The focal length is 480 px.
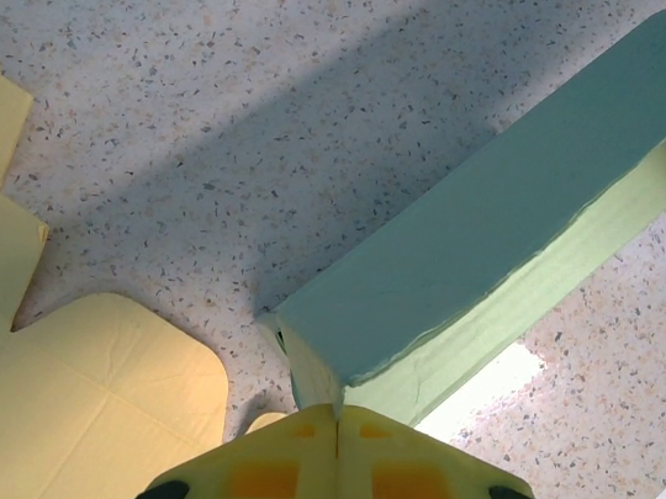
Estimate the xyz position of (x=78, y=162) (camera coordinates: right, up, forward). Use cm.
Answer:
(-11.0, 3.8, 20.7)

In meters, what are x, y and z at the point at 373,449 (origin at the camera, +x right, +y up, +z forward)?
(0.006, -0.030, 0.072)

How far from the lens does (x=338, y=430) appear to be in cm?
7.8

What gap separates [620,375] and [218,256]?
0.688ft

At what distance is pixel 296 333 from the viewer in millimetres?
103

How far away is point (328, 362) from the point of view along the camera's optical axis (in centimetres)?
9.5

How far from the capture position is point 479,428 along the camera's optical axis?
0.747 ft

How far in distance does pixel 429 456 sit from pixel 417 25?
0.23 metres

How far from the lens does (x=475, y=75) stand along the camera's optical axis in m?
0.24

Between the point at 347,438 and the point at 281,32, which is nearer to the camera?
the point at 347,438

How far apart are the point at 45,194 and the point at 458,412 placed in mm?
210

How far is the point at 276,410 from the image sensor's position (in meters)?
0.21

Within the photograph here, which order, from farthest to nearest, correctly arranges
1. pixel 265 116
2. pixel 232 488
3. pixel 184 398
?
pixel 265 116
pixel 184 398
pixel 232 488

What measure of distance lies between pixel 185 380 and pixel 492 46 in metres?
0.22

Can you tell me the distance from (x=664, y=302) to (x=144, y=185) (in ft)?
0.88

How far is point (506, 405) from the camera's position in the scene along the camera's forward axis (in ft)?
0.76

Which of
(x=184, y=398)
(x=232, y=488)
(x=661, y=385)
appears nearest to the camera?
(x=232, y=488)

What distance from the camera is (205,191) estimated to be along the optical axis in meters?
0.21

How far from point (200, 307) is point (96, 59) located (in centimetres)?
11.9

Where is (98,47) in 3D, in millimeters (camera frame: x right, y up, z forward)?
(-105, 90, 213)

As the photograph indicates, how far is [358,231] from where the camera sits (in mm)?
226

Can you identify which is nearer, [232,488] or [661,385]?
[232,488]

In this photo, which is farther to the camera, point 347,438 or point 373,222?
point 373,222
